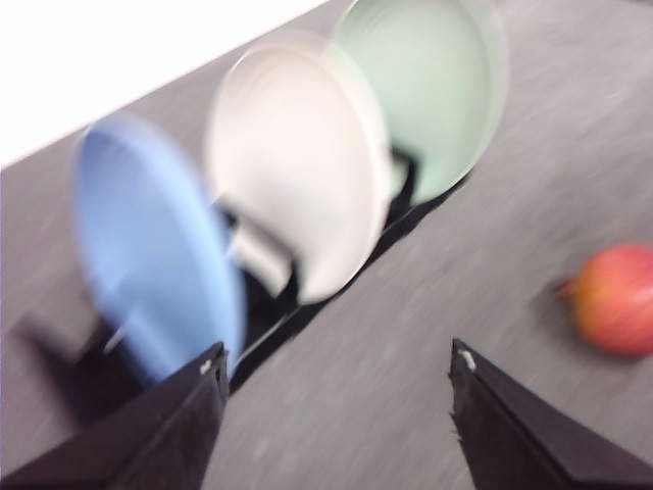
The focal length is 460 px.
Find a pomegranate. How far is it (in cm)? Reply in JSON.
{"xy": [615, 298], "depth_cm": 32.6}
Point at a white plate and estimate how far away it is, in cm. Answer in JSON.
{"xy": [296, 174], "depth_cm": 40.0}
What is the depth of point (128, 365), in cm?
36.2
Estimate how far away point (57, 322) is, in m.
0.433
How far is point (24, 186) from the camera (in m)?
0.577
